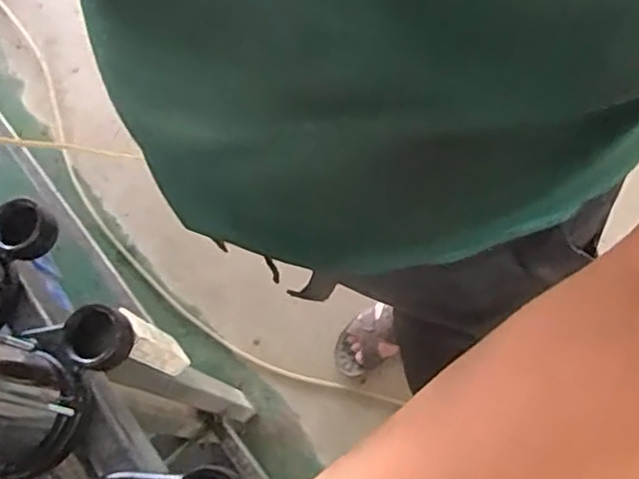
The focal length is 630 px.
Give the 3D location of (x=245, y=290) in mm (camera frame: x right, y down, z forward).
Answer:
(-175, 121, 1500)

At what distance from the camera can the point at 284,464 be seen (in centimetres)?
129.9

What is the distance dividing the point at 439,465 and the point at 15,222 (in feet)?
1.662

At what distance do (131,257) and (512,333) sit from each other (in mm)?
1352

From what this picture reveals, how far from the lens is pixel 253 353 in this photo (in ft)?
4.566

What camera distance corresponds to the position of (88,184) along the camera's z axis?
1611mm

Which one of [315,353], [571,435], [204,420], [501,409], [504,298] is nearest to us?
[571,435]

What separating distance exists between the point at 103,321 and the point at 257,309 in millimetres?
878

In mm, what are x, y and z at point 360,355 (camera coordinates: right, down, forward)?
(88, 243, 1313)

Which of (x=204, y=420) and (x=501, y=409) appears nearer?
(x=501, y=409)

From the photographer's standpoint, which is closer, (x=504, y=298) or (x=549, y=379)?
(x=549, y=379)

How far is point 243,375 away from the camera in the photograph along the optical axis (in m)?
1.361

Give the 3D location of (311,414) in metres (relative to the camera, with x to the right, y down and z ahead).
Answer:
(-0.015, 0.360, 1.291)

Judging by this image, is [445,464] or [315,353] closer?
[445,464]

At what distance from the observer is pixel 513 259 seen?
1.610ft

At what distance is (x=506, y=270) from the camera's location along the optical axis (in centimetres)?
49.9

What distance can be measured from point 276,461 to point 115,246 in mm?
646

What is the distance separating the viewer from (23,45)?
1.850 meters

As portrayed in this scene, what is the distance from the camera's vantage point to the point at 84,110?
1.682 metres

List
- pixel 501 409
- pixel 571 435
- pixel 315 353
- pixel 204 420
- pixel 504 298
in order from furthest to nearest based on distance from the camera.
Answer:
pixel 315 353, pixel 204 420, pixel 504 298, pixel 501 409, pixel 571 435

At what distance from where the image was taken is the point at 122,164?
1.652 m

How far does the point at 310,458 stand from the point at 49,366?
2.796 feet

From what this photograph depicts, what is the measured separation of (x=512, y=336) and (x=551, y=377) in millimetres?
33
